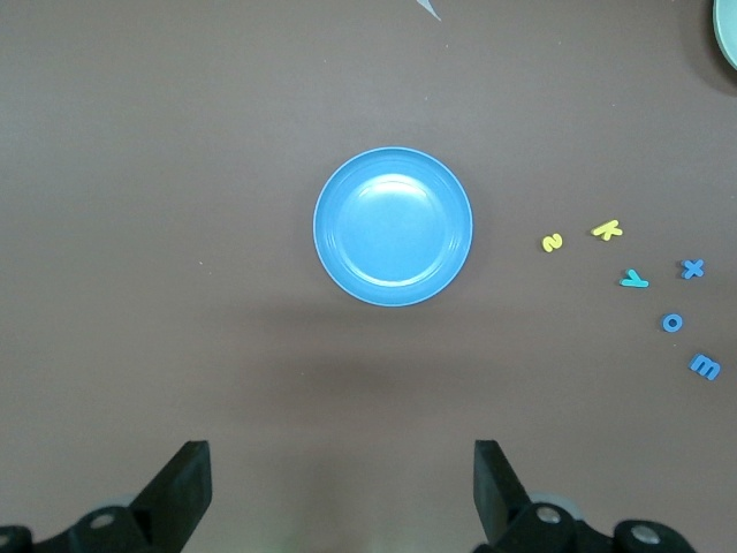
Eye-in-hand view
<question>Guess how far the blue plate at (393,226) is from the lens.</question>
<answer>22.4 inches</answer>
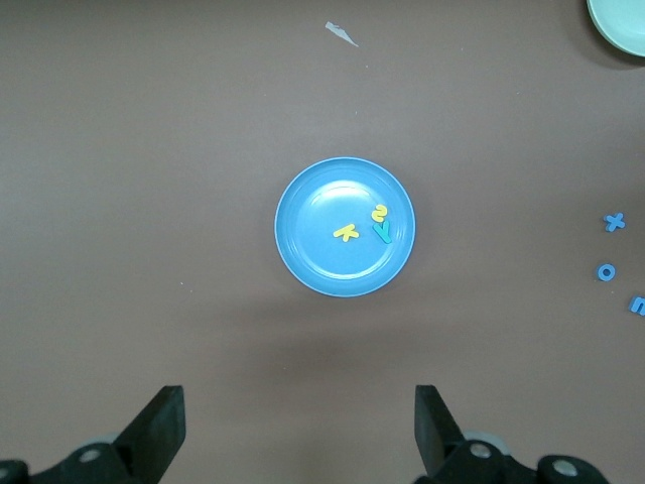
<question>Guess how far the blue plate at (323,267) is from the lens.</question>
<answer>22.4 inches</answer>
